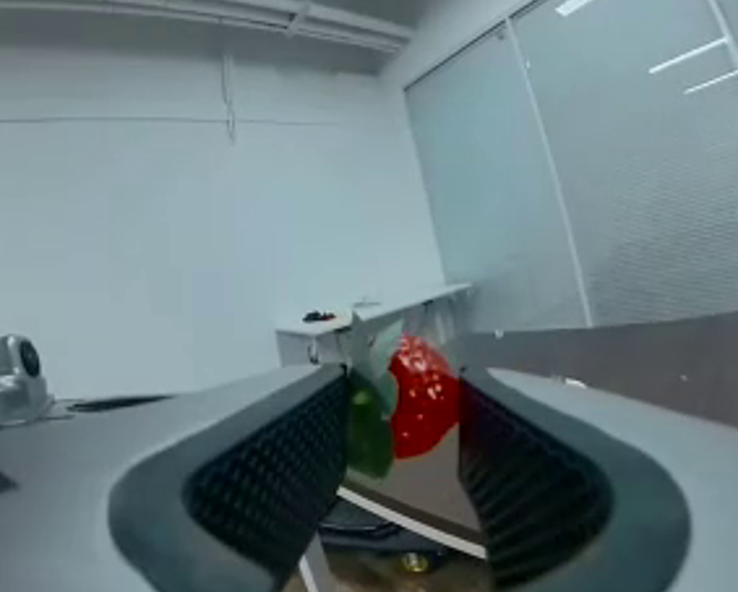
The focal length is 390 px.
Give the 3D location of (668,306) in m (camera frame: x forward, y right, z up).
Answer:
(1.641, 1.431, -0.127)

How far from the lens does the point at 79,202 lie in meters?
1.94

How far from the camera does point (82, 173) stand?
6.356 feet

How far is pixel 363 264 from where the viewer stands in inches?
108.25

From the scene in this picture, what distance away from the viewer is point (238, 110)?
236.9cm

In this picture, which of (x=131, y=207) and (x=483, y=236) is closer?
(x=131, y=207)

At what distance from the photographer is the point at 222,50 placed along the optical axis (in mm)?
2304

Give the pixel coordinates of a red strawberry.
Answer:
(421, 400)

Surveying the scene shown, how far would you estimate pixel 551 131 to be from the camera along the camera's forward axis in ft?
6.15

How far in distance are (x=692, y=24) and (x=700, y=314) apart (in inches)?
52.87

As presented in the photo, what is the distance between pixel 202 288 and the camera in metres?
2.29

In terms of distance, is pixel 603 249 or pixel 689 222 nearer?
pixel 689 222

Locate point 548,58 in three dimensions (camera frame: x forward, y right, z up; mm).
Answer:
(1736, 988, 1253)

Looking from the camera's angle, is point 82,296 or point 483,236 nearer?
point 82,296

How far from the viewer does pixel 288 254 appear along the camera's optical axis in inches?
99.34

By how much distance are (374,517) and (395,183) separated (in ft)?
7.23

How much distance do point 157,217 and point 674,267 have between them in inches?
108.25

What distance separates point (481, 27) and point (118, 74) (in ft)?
7.69
